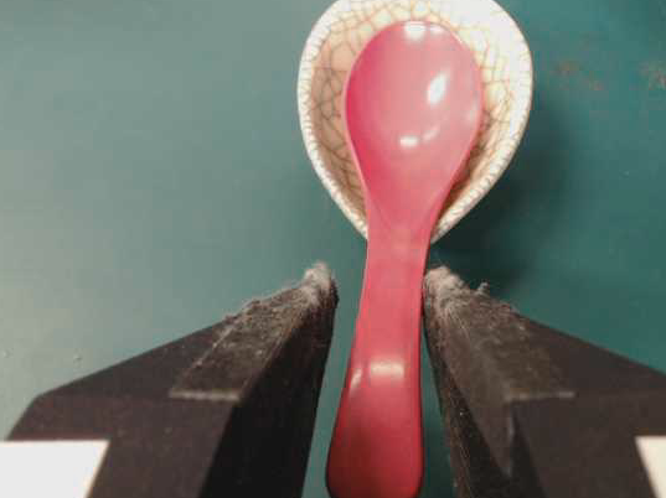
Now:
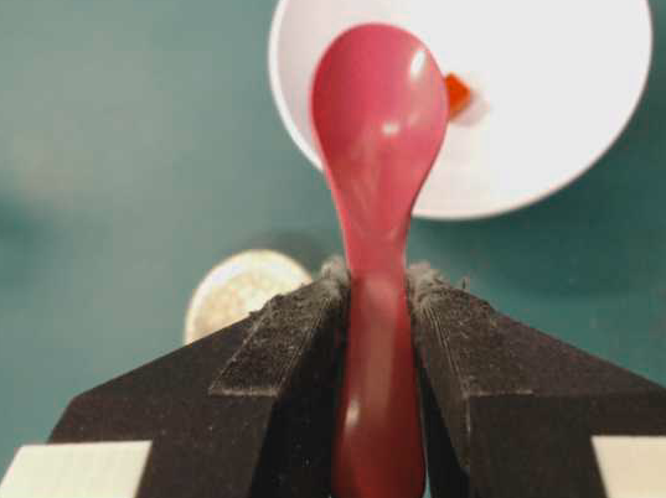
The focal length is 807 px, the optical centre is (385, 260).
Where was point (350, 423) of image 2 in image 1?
moved
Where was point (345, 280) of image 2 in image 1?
moved
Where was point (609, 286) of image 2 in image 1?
out of view
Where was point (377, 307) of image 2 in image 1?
moved
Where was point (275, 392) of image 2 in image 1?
on the gripper
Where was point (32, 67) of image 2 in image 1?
out of view
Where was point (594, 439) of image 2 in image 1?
on the gripper
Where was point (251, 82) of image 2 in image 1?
out of view
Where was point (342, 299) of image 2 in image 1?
on the gripper
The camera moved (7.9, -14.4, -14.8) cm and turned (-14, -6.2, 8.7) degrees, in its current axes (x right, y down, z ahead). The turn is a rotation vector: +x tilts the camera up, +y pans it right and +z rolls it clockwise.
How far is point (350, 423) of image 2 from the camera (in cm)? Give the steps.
In image 1: it moved, so can't triangulate
Estimated depth ≈ 12.7 cm
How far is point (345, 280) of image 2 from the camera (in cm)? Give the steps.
In image 1: it moved, so can't triangulate
Estimated depth ≈ 14.6 cm
